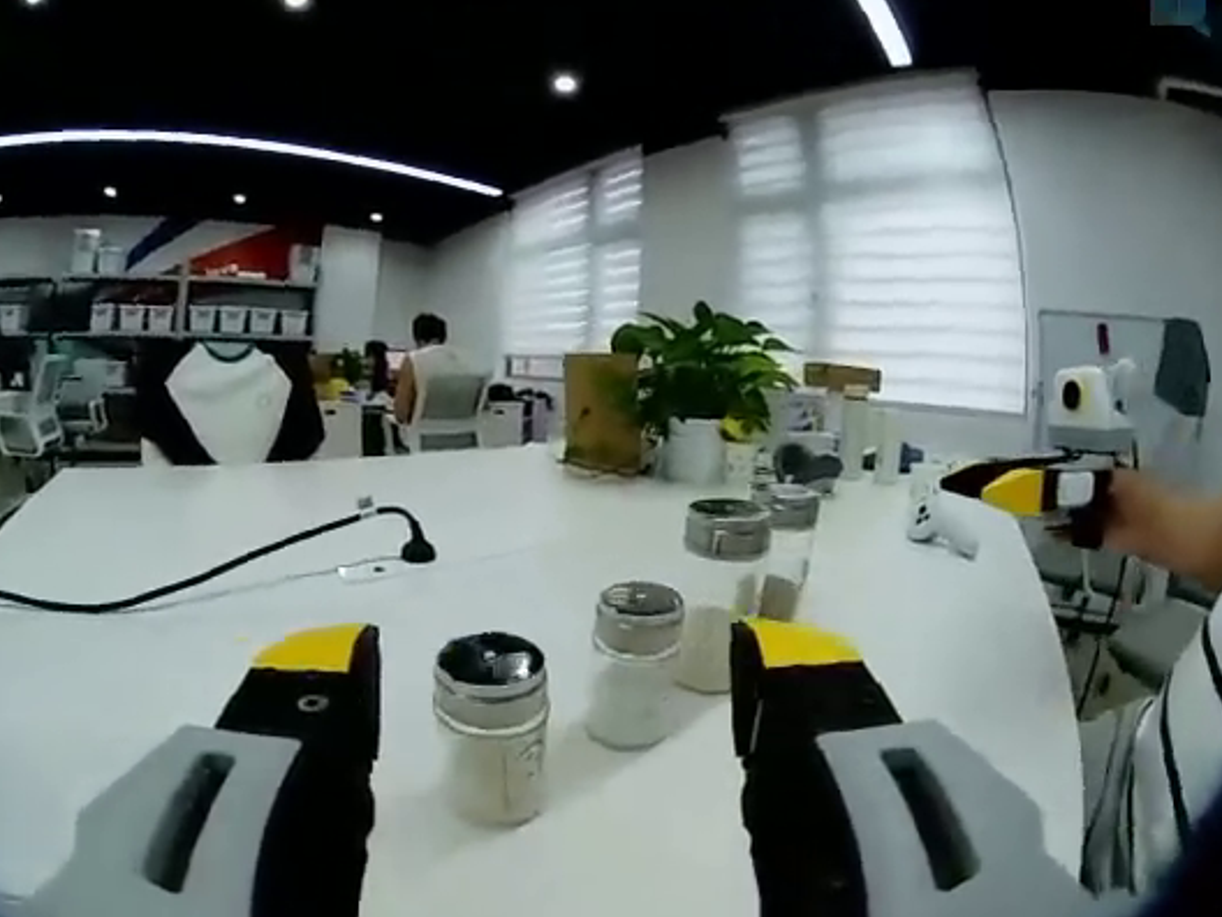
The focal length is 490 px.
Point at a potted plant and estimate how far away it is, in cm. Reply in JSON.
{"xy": [707, 371], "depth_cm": 90.4}
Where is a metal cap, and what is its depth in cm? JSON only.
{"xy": [725, 529], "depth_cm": 25.8}
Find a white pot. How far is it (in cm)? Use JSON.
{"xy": [695, 443], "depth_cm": 91.7}
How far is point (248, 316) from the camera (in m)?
3.957
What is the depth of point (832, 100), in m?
2.027
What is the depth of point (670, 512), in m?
0.712
